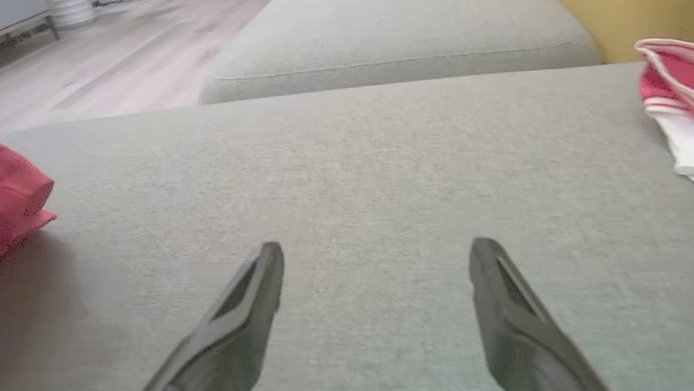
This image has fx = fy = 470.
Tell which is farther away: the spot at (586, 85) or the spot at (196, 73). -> the spot at (196, 73)
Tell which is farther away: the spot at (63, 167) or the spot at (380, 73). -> the spot at (380, 73)
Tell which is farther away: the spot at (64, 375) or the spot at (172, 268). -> the spot at (172, 268)
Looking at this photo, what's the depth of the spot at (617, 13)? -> 0.589m
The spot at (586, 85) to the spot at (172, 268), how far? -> 0.313m
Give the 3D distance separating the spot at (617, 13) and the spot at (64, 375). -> 0.687m
